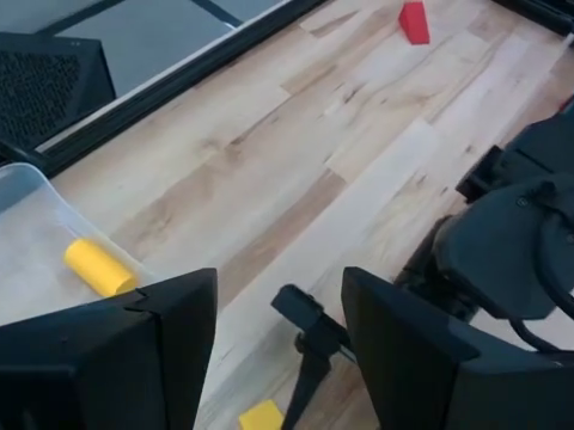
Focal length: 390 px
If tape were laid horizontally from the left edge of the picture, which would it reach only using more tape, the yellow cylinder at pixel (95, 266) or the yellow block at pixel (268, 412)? the yellow block
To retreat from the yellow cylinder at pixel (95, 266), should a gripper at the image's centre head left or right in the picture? right
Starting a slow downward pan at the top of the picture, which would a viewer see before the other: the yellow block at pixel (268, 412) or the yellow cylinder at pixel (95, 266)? the yellow cylinder
